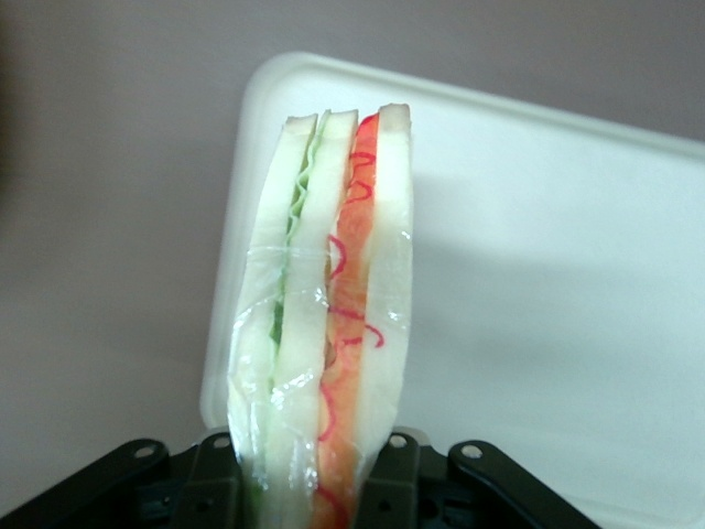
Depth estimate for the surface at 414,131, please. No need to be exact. Looks like 26 cm.
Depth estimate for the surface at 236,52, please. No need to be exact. Looks like 26 cm.
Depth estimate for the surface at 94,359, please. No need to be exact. Looks like 31 cm.
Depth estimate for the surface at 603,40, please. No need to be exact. Looks like 24 cm.
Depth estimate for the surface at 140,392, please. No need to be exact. Looks like 31 cm.
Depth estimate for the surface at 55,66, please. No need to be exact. Looks like 26 cm.
